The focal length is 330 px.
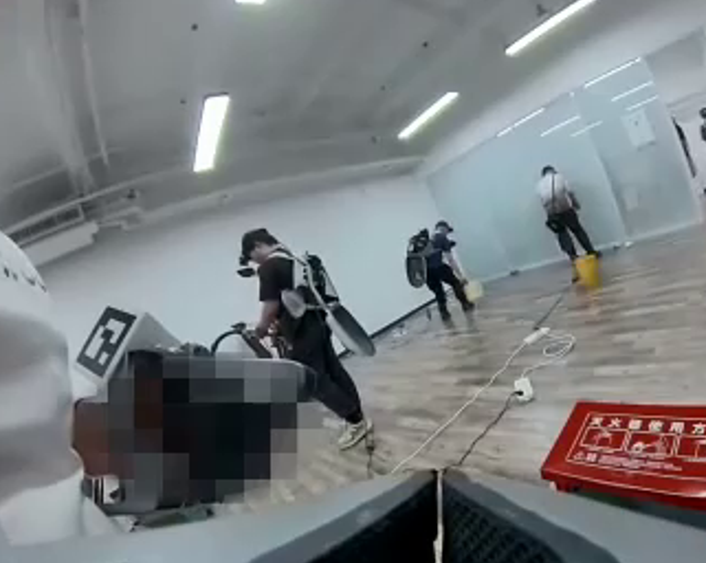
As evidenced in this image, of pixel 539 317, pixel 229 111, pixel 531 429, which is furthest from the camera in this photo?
pixel 229 111

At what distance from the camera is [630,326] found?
164.8 cm

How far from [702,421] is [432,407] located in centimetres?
188.7

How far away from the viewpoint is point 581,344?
180.0cm

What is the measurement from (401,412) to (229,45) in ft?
12.411

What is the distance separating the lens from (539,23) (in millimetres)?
2820

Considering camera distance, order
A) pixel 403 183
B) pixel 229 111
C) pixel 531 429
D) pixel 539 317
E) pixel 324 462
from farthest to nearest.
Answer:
pixel 403 183
pixel 229 111
pixel 539 317
pixel 324 462
pixel 531 429

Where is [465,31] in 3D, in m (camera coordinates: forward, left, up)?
(3.981, -1.377, 3.591)

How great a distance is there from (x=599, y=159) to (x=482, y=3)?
265.0 centimetres

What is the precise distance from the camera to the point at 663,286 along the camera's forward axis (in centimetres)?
187.5

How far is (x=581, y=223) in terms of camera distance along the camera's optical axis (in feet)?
13.720

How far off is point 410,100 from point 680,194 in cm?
437.2

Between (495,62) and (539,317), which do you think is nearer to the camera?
(539,317)

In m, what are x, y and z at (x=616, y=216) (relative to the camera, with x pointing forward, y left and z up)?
(3.738, -3.664, 1.026)

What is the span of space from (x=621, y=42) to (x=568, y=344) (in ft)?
14.054

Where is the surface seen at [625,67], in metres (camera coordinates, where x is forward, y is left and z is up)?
(3.052, -3.353, 2.994)

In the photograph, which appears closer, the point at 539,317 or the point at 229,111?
the point at 539,317

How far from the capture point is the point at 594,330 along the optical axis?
6.123ft

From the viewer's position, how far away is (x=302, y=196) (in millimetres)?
5347

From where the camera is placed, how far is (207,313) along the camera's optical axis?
4468 mm

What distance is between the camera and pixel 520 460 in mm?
1166

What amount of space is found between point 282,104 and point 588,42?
168.27 inches

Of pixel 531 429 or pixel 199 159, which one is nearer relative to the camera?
pixel 531 429
